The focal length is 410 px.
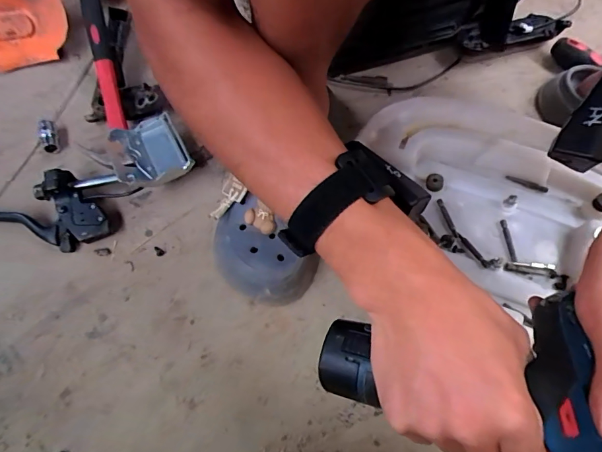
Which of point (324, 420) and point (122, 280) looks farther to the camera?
point (122, 280)

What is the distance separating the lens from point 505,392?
197 millimetres

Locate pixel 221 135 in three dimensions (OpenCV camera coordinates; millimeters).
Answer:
(-46, -52, 240)

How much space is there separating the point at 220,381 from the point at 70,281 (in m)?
0.199

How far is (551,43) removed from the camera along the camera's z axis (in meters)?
0.581

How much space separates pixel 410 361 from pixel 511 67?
1.691ft

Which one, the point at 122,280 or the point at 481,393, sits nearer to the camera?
the point at 481,393

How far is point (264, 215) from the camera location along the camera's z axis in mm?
408

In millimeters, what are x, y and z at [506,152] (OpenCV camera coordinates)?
(240, -85, 477)

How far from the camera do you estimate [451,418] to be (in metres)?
0.203

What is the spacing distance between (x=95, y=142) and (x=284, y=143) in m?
0.394

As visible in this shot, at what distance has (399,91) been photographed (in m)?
0.556

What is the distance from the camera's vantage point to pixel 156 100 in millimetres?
536

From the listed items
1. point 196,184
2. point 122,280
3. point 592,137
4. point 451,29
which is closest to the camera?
point 592,137

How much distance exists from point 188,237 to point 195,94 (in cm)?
26.2

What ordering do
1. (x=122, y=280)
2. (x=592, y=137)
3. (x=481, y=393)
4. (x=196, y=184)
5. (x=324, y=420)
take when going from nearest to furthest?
(x=481, y=393)
(x=592, y=137)
(x=324, y=420)
(x=122, y=280)
(x=196, y=184)

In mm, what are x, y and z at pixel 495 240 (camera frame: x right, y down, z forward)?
(215, 16, 452)

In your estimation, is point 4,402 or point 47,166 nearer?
point 4,402

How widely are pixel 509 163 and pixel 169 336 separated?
42.6cm

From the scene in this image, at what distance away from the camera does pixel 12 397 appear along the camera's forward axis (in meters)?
0.399

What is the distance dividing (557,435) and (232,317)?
299mm

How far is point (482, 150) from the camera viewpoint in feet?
1.585

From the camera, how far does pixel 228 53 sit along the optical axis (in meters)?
0.238
